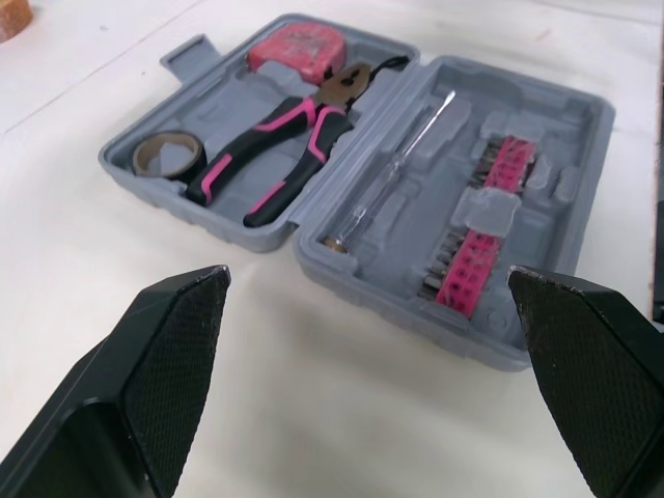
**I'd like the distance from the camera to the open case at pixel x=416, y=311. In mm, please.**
175 millimeters

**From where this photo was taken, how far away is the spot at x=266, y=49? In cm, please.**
29.7 centimeters

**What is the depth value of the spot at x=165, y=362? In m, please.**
0.067 meters

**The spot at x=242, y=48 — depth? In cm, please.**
30.0 centimeters

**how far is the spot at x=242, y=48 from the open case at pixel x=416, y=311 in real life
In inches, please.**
9.3 inches

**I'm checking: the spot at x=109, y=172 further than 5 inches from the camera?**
Yes

